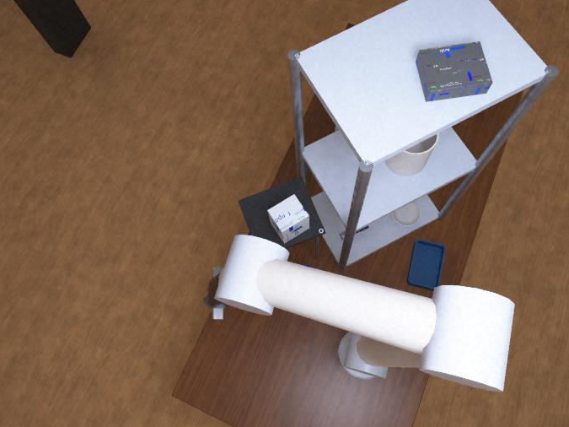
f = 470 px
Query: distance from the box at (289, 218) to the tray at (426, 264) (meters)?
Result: Approximately 0.49 meters.
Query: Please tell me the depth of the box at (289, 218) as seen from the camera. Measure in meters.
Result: Approximately 0.98 meters.
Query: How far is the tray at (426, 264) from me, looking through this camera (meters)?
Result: It's 1.28 meters away.
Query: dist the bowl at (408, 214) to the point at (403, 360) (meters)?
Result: ~0.62 meters
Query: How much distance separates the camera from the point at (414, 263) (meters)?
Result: It's about 1.28 meters away.
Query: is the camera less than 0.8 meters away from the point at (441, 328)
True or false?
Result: true
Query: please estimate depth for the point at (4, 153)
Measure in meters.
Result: Its depth is about 2.18 meters.
